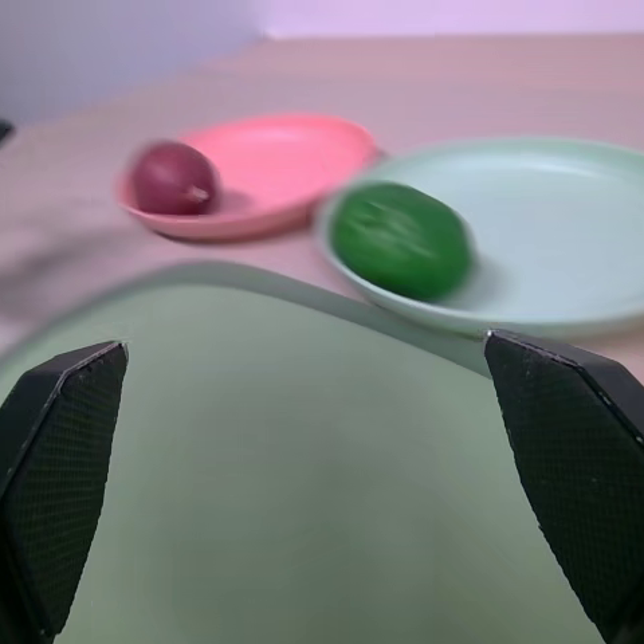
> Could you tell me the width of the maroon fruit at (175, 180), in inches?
Roughly 2.3 in.
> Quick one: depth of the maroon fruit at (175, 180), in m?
0.349 m, roughly.
